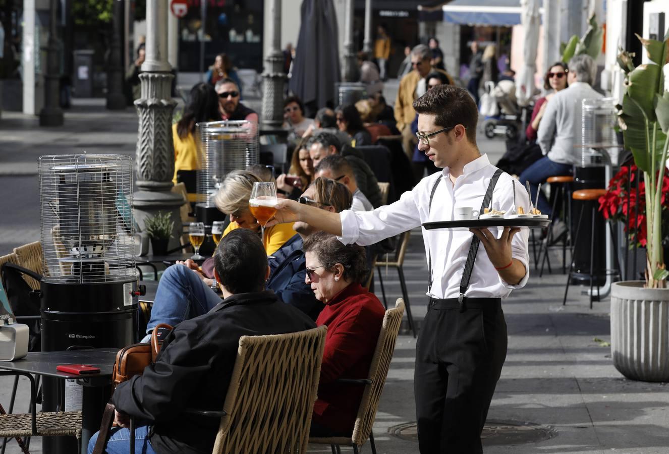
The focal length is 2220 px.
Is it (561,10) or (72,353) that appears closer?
(72,353)

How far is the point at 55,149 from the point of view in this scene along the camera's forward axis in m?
45.1

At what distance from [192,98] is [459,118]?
43.9 ft

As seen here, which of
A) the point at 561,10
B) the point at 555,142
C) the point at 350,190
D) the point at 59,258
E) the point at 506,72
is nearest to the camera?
the point at 59,258

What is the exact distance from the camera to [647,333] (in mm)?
14039

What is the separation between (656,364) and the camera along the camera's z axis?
46.4 ft

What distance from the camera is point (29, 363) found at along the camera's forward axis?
29.0 ft

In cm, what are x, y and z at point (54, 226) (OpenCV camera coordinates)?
(-151, 0, 1203)

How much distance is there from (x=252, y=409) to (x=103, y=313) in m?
2.01

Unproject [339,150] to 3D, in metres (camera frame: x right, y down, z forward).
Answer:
(0.04, -0.60, 17.42)

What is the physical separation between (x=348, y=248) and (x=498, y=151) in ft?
116

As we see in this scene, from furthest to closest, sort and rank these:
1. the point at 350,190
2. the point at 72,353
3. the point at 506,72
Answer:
the point at 506,72 → the point at 350,190 → the point at 72,353

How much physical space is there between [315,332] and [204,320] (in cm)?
49

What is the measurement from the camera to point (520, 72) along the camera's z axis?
4787cm

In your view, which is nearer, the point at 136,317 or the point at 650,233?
the point at 136,317

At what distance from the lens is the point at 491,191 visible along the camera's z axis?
7.68m

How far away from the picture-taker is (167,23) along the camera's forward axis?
61.7 ft

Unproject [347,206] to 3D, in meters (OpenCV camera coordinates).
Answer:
(0.07, -0.10, 11.41)

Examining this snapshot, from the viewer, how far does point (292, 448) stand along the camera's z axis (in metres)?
8.46

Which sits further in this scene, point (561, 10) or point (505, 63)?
point (505, 63)

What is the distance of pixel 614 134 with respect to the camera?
67.5 ft

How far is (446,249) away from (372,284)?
7.96 meters

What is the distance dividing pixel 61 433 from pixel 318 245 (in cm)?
144
